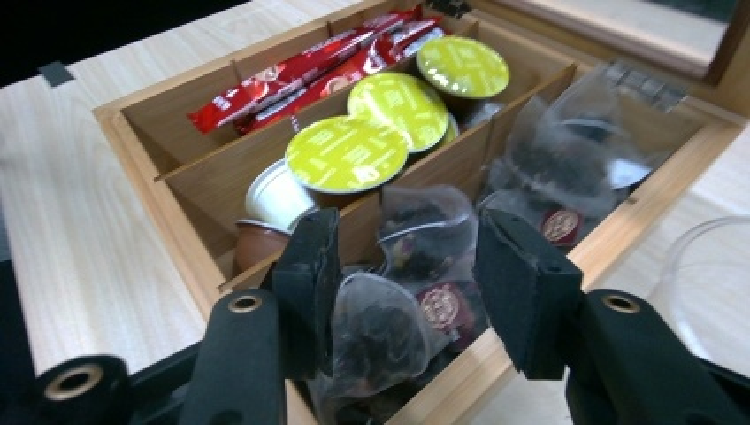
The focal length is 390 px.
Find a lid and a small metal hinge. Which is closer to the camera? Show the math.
Lid: at (347, 153), depth ≈ 16.3 cm
Small metal hinge: at (646, 87), depth ≈ 18.6 cm
Depths: 16.3 < 18.6
Closer to the camera: lid
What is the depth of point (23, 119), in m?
0.331
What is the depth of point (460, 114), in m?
0.216
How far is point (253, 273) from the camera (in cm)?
13.8
